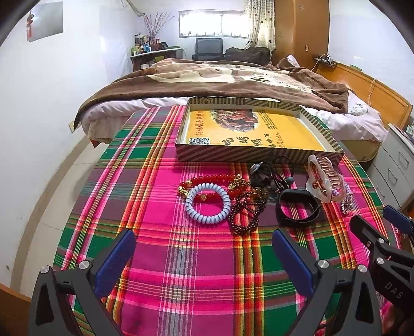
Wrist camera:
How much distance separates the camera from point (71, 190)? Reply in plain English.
The camera is separated from point (71, 190) by 34.1 inches.

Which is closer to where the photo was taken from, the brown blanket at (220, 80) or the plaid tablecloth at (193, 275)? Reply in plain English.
Measured from the camera, the closer of the brown blanket at (220, 80) and the plaid tablecloth at (193, 275) is the plaid tablecloth.

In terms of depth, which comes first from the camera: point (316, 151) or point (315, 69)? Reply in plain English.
The nearer to the camera, of point (316, 151) and point (315, 69), is point (316, 151).

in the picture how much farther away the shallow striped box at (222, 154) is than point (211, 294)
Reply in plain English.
The difference in camera distance, the shallow striped box at (222, 154) minus point (211, 294), is 5.1 inches.

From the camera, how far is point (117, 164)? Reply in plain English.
Seen from the camera, point (117, 164) lies at a depth of 10.5 inches.

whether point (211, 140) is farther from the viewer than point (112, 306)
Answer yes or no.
Yes.

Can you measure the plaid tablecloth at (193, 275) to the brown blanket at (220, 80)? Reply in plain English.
The distance of the plaid tablecloth at (193, 275) from the brown blanket at (220, 80) is about 38.2 inches.

